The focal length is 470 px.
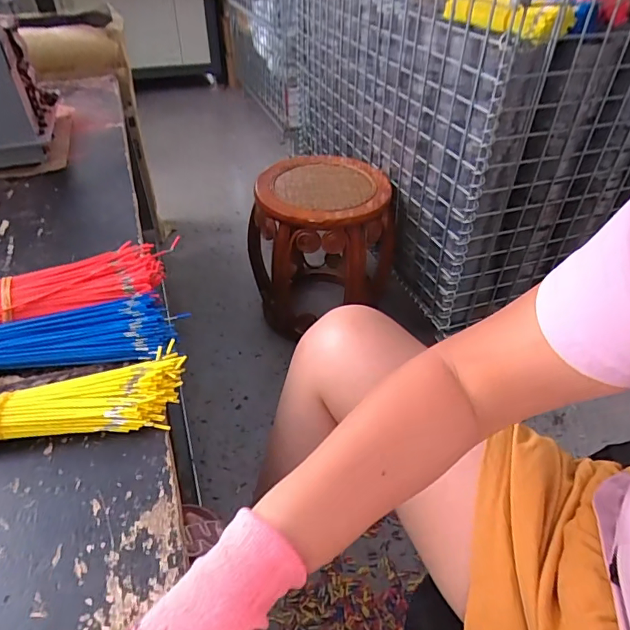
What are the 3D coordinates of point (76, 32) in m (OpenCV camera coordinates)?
(-0.532, -0.629, 1.048)

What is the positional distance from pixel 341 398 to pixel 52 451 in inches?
10.38

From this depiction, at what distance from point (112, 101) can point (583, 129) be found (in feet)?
3.09

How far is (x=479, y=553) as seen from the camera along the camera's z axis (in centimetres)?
41.1

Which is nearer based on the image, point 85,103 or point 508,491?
point 508,491

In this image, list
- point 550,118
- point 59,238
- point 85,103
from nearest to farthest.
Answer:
point 59,238 → point 550,118 → point 85,103

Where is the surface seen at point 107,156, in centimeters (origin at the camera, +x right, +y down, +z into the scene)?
(-34.6, -26.4, 78.6)

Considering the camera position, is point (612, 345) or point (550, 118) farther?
point (550, 118)

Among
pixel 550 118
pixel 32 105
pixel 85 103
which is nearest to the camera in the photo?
pixel 32 105

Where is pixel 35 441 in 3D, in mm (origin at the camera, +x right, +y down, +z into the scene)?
(-225, 102, 379)

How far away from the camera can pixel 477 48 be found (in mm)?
769

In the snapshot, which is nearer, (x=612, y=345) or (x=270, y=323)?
(x=612, y=345)

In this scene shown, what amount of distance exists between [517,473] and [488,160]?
1.896 ft

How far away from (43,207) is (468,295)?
2.705ft

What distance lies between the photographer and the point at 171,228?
1604mm

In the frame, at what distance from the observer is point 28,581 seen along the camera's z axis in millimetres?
306

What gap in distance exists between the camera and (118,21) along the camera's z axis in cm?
113.1

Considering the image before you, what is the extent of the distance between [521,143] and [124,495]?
0.82m

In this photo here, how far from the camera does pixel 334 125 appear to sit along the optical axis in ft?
4.32

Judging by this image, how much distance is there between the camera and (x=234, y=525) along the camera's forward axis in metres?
0.24

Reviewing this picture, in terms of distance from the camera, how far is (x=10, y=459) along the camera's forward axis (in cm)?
37.0

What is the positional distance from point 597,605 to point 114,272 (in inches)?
19.80

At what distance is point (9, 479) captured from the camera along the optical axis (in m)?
0.35
